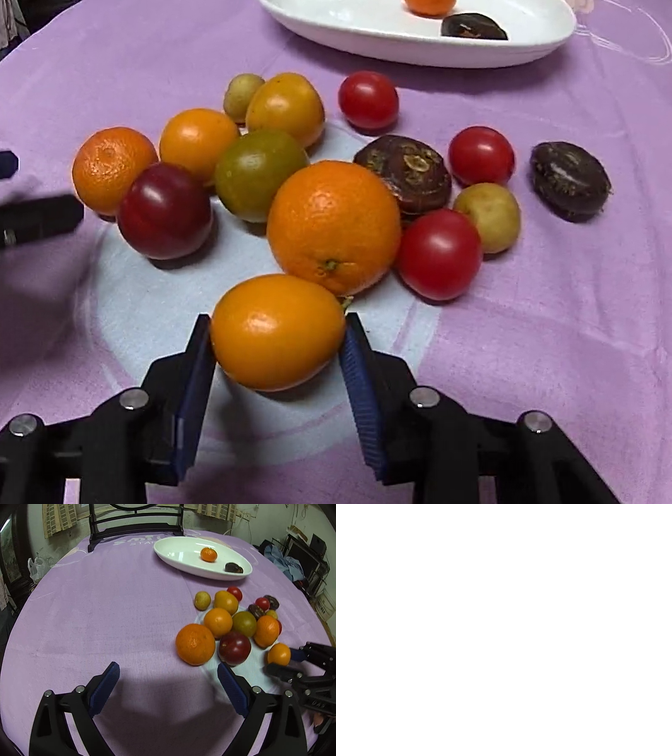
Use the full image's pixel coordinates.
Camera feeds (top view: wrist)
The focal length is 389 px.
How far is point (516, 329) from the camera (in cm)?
11.7
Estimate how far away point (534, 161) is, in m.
0.144
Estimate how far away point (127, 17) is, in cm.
35.4
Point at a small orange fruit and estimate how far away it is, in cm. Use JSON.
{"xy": [278, 331], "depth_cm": 9.8}
